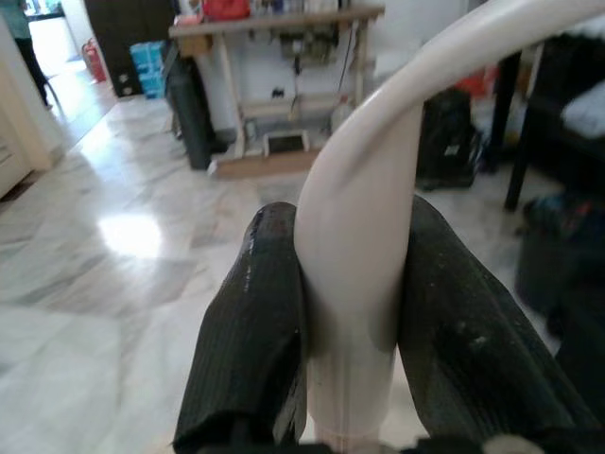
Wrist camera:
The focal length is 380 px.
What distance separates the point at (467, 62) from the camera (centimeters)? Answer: approximately 8.4 centimeters
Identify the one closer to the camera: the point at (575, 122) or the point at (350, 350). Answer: the point at (350, 350)
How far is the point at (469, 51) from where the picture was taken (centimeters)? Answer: approximately 8.2 centimeters
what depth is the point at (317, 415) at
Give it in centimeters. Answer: approximately 9.2 centimeters
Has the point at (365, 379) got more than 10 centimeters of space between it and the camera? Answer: no
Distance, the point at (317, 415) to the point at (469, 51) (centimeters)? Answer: approximately 9.0 centimeters
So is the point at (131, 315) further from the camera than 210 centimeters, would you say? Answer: no
